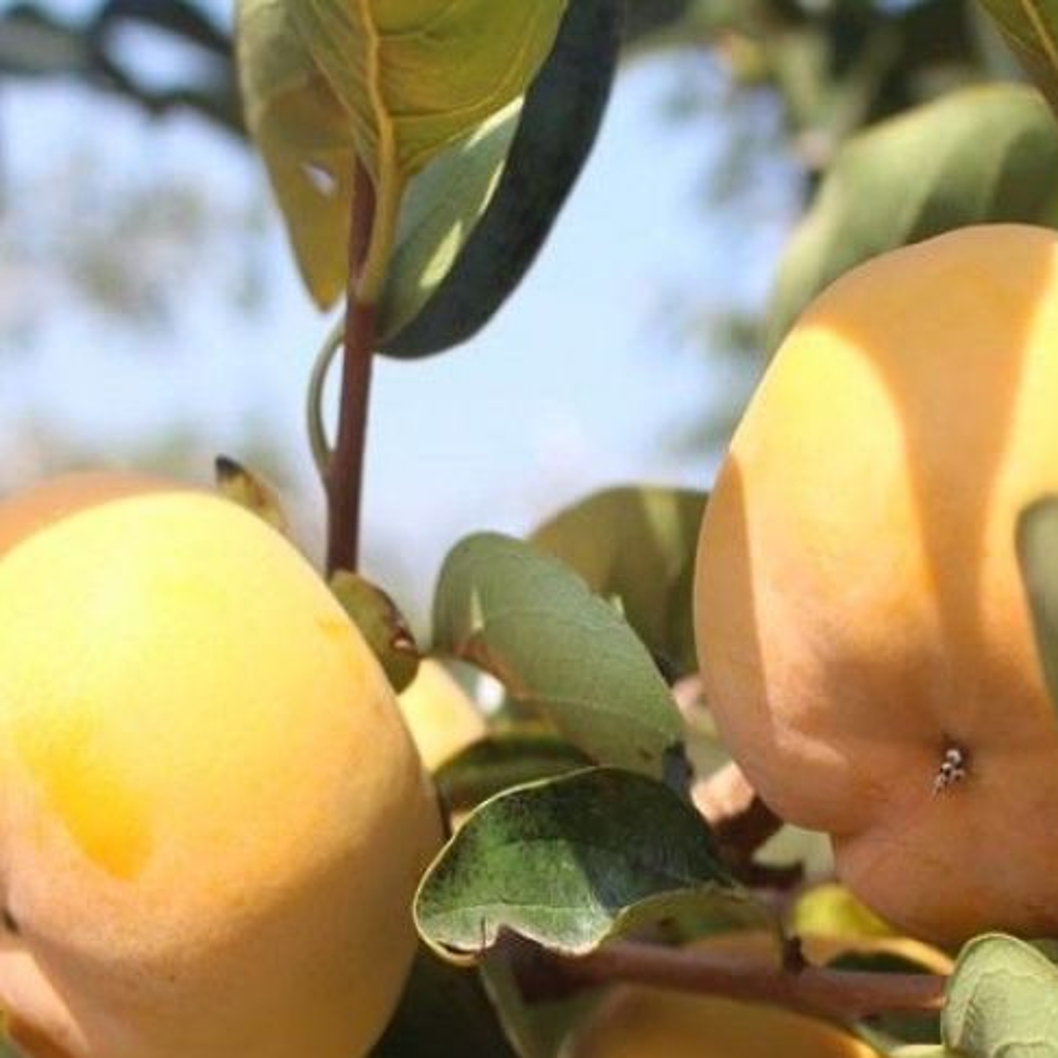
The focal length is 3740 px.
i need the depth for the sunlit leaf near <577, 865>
around 39.0cm
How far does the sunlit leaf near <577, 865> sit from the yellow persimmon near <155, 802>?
around 4.4cm
